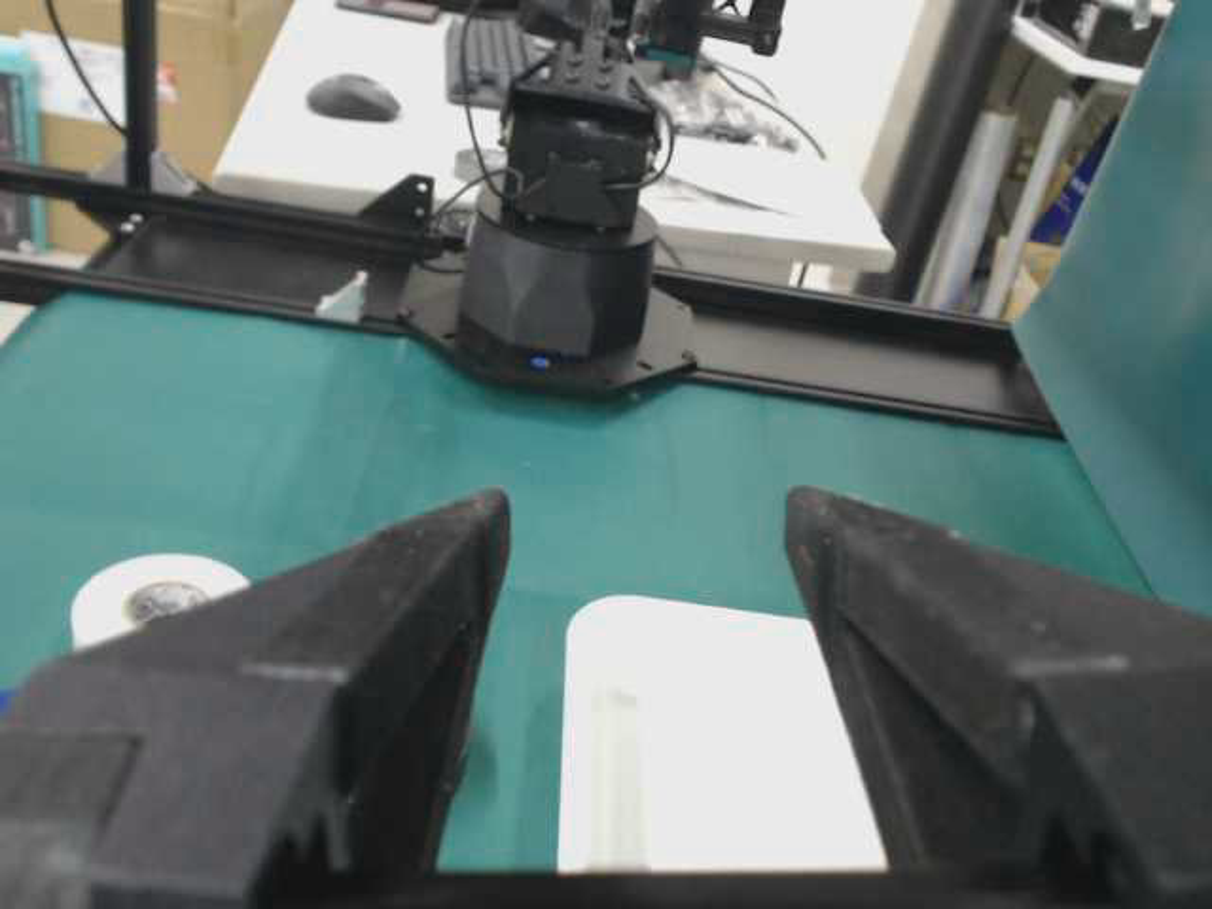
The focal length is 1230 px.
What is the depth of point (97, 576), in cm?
54.1
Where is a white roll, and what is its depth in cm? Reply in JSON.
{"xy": [137, 591], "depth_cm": 54.0}
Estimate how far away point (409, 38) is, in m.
1.725
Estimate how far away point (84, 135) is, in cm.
268.1
